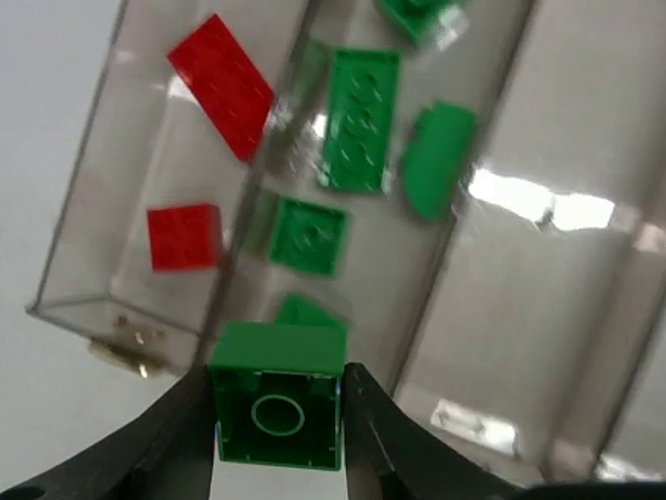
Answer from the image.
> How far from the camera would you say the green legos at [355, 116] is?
0.285 meters
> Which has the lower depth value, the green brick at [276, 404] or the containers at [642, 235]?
The green brick
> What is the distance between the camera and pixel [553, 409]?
0.281 meters
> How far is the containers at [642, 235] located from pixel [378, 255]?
0.118 meters
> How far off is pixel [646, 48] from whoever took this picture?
0.279 meters
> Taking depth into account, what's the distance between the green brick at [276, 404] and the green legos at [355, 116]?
0.176 meters
